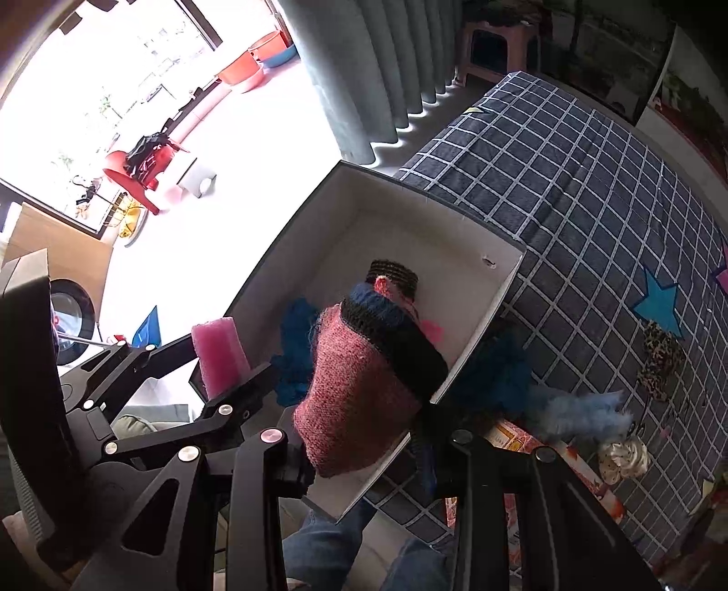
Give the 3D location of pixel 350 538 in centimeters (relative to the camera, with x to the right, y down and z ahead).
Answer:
(-3.2, 42.3, 39.2)

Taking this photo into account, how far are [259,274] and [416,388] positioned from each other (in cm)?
21.4

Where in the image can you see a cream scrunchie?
(624, 459)

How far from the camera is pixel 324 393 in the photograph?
0.09 meters

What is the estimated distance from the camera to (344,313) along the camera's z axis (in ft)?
0.31

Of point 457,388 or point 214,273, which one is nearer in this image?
point 457,388

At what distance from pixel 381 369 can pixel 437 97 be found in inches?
56.43

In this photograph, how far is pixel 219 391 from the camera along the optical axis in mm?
131

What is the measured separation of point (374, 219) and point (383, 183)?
0.08m

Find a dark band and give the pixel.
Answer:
[393, 333]

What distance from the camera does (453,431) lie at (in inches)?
3.23

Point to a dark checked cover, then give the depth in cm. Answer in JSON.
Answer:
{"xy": [592, 205], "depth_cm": 27.7}

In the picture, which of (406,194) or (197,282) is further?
(197,282)

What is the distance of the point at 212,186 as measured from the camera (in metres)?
1.24

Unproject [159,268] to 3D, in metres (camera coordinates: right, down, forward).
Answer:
(-1.136, -0.232, 1.220)

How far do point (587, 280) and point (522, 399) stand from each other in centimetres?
17.8

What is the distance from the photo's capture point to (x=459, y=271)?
0.30 meters

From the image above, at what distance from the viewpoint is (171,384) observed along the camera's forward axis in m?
1.03

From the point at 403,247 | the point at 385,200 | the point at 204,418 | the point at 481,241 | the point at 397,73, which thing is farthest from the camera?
the point at 397,73

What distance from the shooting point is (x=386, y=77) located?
717 millimetres
